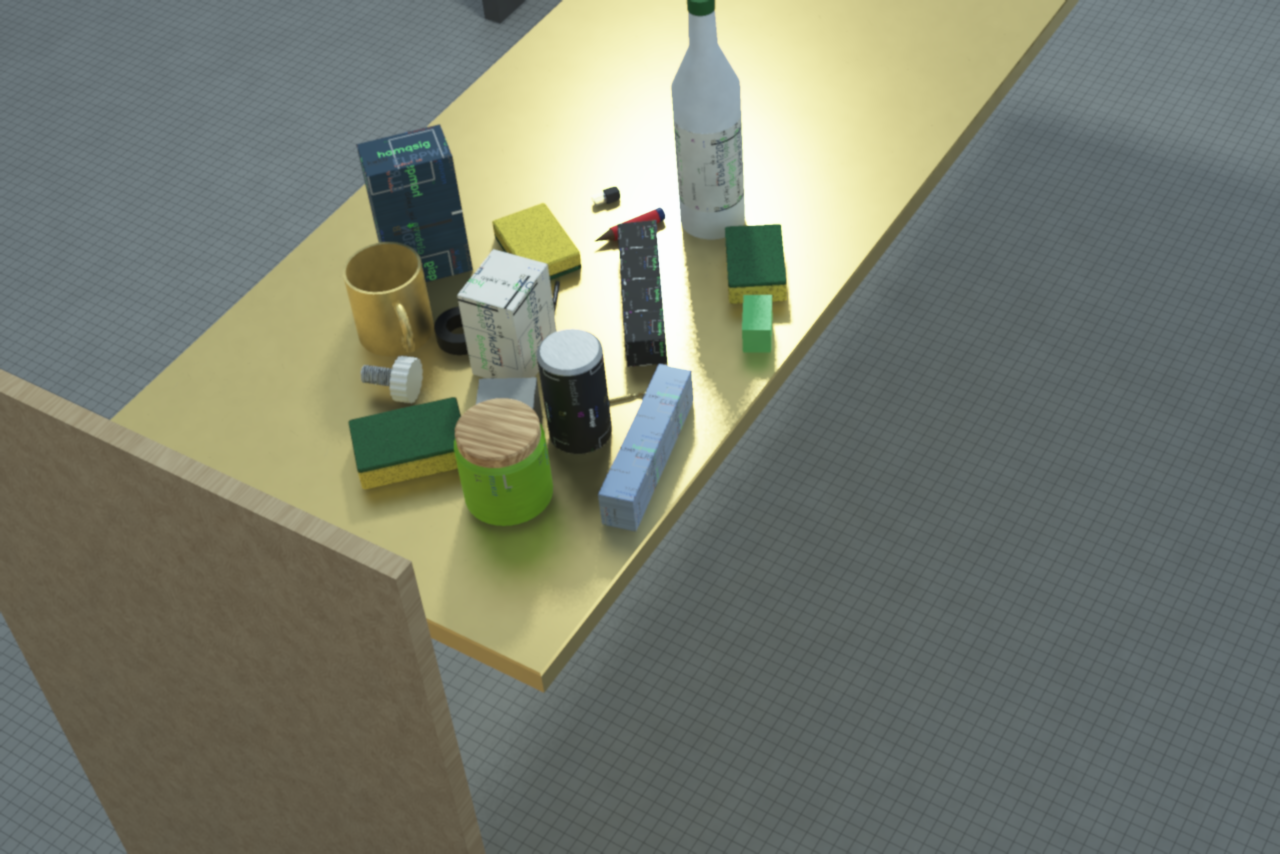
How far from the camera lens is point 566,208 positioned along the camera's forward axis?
2151mm

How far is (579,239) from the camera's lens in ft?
6.926

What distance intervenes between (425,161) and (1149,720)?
1354 millimetres

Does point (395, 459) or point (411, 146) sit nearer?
point (395, 459)

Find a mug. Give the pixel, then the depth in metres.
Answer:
(390, 311), 1.952 metres

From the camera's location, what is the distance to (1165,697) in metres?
2.643

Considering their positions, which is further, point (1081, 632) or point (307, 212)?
point (307, 212)

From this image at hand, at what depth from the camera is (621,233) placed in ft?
6.747

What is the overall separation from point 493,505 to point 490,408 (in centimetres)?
9.5

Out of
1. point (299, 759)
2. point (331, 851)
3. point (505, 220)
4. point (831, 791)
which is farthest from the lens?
point (831, 791)

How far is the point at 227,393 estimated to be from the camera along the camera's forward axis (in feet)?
6.486

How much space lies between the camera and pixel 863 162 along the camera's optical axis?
2.171 meters

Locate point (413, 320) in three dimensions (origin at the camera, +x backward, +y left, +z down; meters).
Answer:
(-1.975, 0.244, -0.115)

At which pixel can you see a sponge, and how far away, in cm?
(755,262), 201.7 cm

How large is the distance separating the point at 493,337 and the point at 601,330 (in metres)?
0.146

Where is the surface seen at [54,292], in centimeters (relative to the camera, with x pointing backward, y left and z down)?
(-343.4, 109.4, -25.1)

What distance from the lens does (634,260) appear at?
6.638ft

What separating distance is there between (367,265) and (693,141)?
38.0 cm

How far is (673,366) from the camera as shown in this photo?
1.957 meters
